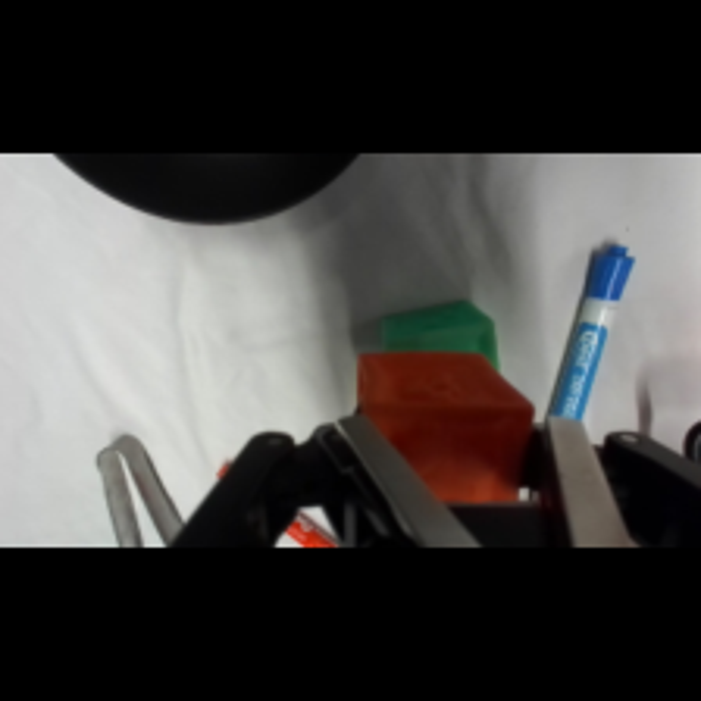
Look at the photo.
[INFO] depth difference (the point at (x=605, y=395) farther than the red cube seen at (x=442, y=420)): 0.129 m
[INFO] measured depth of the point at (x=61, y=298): 0.241 m
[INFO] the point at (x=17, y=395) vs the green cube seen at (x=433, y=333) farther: the point at (x=17, y=395)
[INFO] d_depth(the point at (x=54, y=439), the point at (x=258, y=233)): 0.049 m
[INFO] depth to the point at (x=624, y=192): 0.210 m
